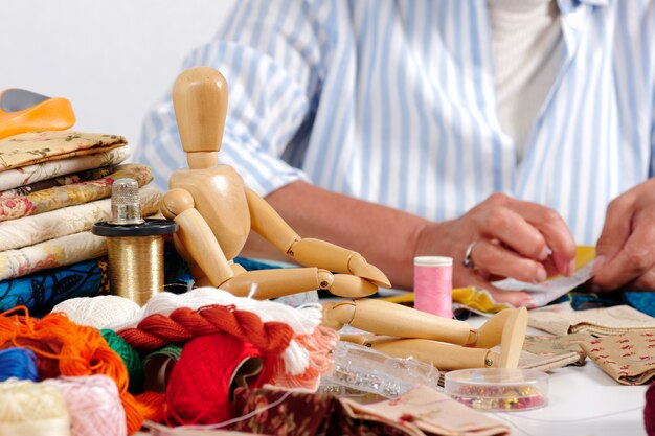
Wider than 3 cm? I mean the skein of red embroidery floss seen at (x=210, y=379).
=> Yep
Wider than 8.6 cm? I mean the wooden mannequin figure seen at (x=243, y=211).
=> Nope
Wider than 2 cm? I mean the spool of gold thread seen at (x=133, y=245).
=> Yep
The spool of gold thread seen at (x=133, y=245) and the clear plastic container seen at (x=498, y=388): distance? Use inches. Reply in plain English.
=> The 3D distance between the spool of gold thread seen at (x=133, y=245) and the clear plastic container seen at (x=498, y=388) comes to 9.5 in.
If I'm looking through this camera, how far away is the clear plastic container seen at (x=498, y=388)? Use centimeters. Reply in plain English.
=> Looking through the camera, the clear plastic container seen at (x=498, y=388) is about 77.6 cm away.
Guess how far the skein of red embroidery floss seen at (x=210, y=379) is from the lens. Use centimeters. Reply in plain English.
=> From where the picture was taken, the skein of red embroidery floss seen at (x=210, y=379) is about 71.4 cm away.
